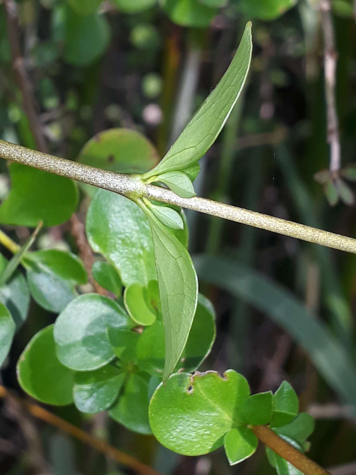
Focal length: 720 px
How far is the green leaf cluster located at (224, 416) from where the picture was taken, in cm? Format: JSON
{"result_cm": 22.1}

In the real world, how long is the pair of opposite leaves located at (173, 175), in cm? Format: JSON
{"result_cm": 10.0}

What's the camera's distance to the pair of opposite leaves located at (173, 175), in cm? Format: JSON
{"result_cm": 21.0}

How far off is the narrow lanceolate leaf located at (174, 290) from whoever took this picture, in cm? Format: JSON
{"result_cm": 19.8}

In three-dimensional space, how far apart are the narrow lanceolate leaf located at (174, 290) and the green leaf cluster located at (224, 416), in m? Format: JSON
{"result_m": 0.049}

